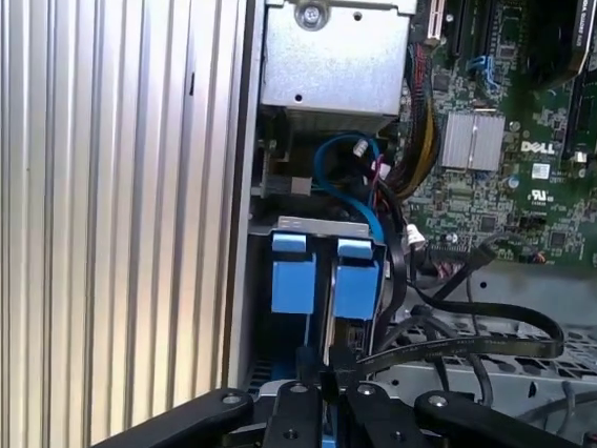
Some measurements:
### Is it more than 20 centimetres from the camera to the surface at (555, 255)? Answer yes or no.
yes

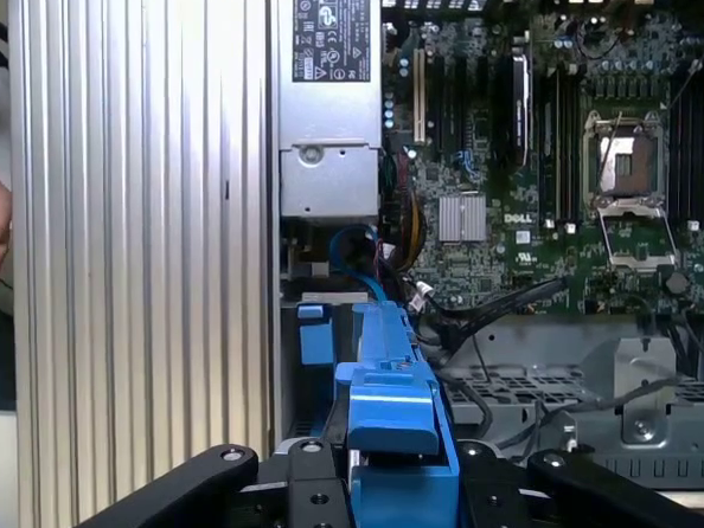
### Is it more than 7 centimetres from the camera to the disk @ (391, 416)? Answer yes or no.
yes

